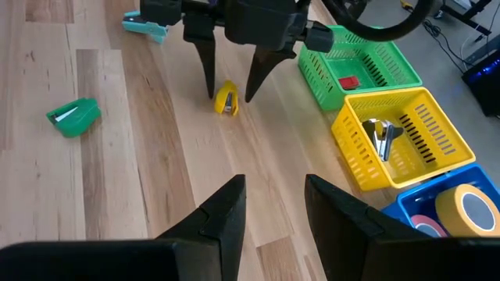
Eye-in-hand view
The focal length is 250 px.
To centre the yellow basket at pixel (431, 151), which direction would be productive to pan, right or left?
Right

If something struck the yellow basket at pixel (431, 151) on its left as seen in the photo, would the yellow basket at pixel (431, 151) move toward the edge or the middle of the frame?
The edge

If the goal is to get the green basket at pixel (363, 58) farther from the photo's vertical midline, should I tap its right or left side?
Left

